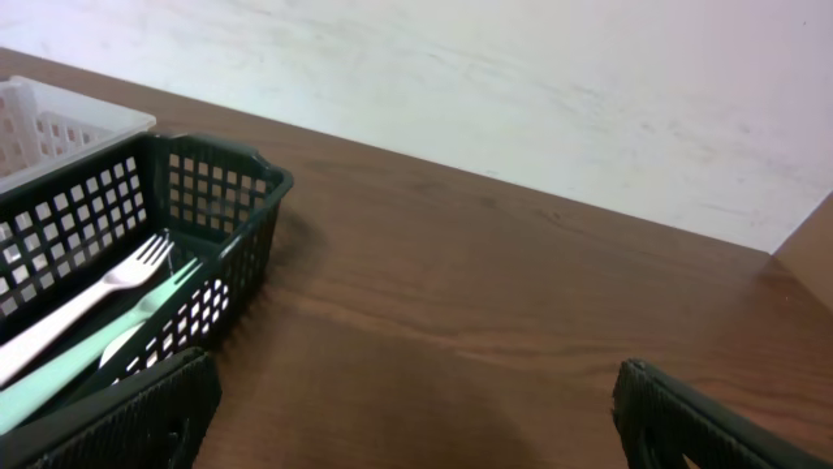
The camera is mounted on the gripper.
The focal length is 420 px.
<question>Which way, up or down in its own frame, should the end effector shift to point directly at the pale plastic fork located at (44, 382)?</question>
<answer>down</answer>
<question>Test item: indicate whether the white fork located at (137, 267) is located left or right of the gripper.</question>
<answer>left</answer>
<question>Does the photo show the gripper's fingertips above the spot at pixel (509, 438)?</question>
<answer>yes</answer>
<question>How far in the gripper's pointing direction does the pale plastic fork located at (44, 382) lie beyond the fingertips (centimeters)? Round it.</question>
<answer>10 cm</answer>
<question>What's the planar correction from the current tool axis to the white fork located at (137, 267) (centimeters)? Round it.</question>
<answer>left 21 cm / down 8 cm</answer>
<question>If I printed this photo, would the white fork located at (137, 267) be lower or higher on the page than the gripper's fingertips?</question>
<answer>higher</answer>
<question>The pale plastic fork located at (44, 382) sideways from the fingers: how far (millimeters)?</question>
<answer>left 204 mm</answer>
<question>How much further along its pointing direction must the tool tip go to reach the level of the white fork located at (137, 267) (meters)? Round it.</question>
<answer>0.20 m</answer>
